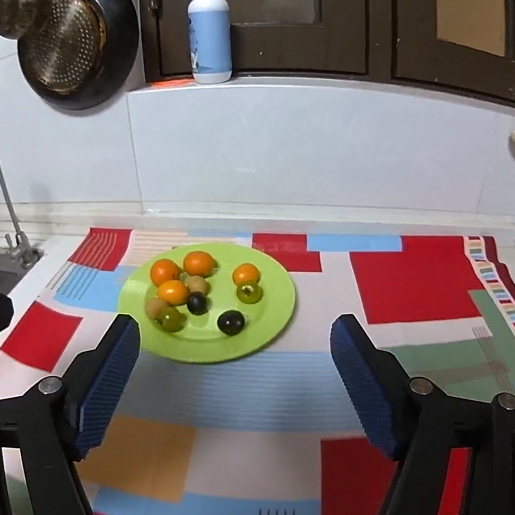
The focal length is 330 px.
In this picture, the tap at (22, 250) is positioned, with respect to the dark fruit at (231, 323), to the left.
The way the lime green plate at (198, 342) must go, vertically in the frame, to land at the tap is up.
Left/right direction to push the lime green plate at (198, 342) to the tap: left.
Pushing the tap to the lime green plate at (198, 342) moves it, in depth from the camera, closer
